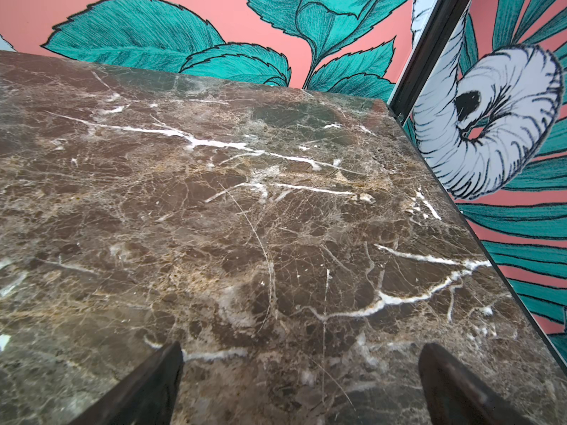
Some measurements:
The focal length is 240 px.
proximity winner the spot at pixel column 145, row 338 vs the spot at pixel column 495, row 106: spot at pixel column 145, row 338
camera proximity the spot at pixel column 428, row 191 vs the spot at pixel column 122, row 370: spot at pixel column 122, row 370
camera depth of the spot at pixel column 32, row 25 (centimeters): 32
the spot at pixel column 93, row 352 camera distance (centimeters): 14
